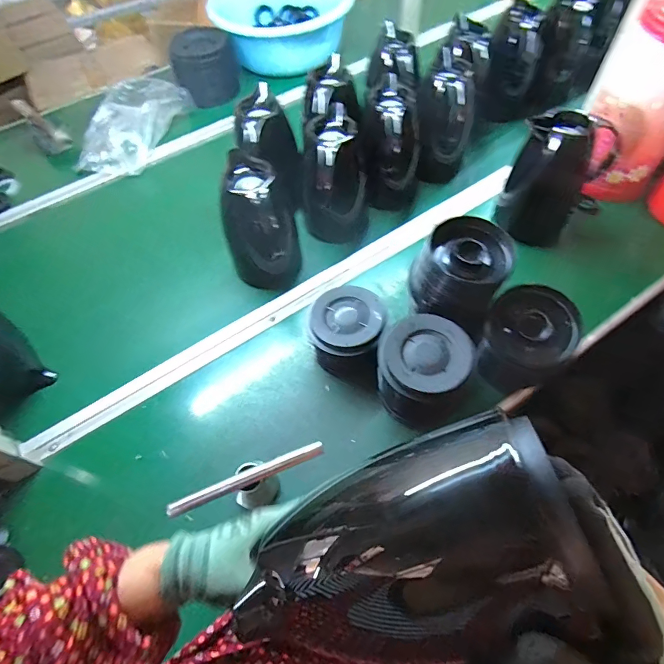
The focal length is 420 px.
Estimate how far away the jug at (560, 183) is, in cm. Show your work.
Opposite edges: (582, 112), (528, 246)
Real span ≈ 24.9 cm
Span in pixels = √((582 - 528)² + (246 - 112)²) = 144 px
Depth = focal length · real span / span in pixels = 420 · 24.9 / 144 = 72.6 cm
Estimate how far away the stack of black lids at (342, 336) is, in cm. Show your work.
Opposite edges: (347, 285), (347, 377)
Real span ≈ 14.3 cm
Span in pixels = 377 - 285 = 92 px
Depth = focal length · real span / span in pixels = 420 · 14.3 / 92 = 65.3 cm
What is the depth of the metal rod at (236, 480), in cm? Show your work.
Opposite edges: (165, 511), (323, 447)
Real span ≈ 21.5 cm
Span in pixels = √((323 - 165)² + (511 - 447)²) = 170 px
Depth = focal length · real span / span in pixels = 420 · 21.5 / 170 = 53.1 cm
